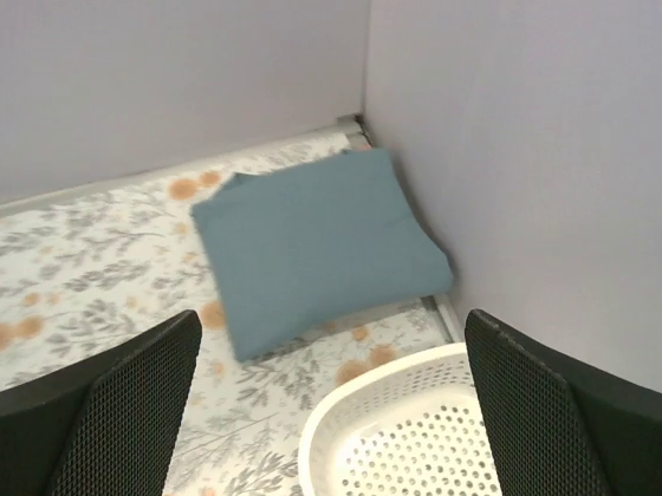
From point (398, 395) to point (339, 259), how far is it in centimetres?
17.2

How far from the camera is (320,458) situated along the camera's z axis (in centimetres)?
43.9

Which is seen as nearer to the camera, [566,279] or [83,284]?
[566,279]

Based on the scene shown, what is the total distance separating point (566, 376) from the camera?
8.9cm

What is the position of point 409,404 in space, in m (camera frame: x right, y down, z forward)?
(0.085, 0.170, 0.498)

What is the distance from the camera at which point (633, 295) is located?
30.8cm

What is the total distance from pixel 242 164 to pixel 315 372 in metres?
0.326

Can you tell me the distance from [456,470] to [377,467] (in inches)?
3.22

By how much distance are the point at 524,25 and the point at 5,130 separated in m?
0.593

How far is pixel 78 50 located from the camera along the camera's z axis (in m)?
0.522

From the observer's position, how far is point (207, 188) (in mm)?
660

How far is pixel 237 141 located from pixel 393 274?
32.5cm

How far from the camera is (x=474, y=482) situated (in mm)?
462

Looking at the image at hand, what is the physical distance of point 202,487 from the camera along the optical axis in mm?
466

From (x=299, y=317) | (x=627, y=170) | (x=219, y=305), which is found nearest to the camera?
(x=627, y=170)

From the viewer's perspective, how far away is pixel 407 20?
507 mm

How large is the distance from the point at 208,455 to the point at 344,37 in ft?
1.748

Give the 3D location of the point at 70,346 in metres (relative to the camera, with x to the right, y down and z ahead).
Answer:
(-0.306, 0.116, 0.541)

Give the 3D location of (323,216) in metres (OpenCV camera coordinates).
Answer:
(-0.010, -0.040, 0.594)

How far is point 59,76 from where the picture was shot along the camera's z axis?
0.540 metres

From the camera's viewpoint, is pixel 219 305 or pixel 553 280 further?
pixel 219 305

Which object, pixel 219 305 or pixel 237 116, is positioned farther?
pixel 237 116

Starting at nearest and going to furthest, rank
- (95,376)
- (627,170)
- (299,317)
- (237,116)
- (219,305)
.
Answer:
(95,376) < (627,170) < (299,317) < (219,305) < (237,116)
